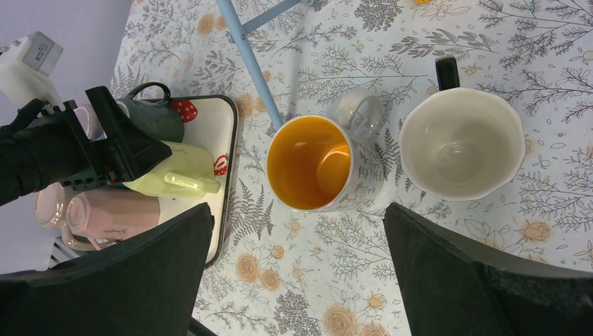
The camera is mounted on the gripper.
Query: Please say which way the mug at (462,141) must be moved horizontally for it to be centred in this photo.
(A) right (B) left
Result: B
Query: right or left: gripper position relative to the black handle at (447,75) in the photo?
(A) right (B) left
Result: B
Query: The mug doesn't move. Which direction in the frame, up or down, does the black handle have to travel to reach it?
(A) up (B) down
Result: B
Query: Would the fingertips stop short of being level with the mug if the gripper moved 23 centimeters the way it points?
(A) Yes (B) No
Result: B
